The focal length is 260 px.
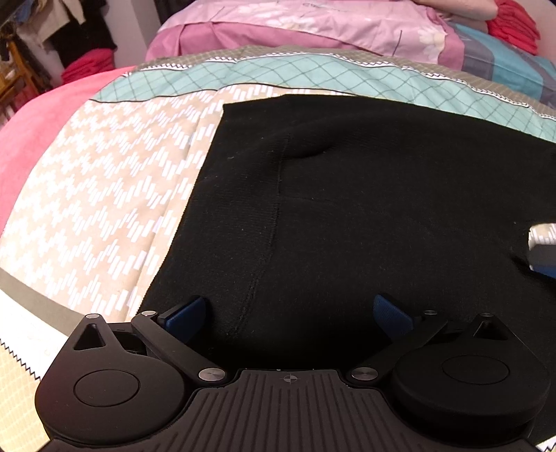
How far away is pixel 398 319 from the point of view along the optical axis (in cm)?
10.4

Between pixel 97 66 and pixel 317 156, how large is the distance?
6.139ft

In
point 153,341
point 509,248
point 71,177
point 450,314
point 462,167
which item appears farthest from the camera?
point 71,177

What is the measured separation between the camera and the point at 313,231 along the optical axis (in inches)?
6.40

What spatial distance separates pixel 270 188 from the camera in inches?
7.13

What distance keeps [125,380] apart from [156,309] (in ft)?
0.325

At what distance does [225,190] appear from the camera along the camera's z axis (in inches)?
7.21

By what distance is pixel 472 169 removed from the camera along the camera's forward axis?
0.602 ft

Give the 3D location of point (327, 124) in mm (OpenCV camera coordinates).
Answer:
(34, -93, 203)

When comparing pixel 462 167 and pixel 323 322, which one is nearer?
pixel 323 322

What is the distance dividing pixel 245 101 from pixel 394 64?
21.4 centimetres

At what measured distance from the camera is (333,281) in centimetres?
14.4

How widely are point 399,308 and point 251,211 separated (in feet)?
0.364

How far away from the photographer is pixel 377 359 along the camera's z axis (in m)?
0.069

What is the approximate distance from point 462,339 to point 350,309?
72mm

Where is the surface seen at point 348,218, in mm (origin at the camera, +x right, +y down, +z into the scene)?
(40, -11, 167)

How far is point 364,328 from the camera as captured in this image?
128mm

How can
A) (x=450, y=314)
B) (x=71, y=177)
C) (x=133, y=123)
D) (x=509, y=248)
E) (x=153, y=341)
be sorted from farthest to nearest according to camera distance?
(x=133, y=123)
(x=71, y=177)
(x=509, y=248)
(x=450, y=314)
(x=153, y=341)

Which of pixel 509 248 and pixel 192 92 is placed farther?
pixel 192 92

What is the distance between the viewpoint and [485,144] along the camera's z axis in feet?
0.654

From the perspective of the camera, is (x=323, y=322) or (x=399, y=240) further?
(x=399, y=240)

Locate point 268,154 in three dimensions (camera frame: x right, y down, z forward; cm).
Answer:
(-1.5, -6.3, 19.5)

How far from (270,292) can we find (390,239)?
82 mm
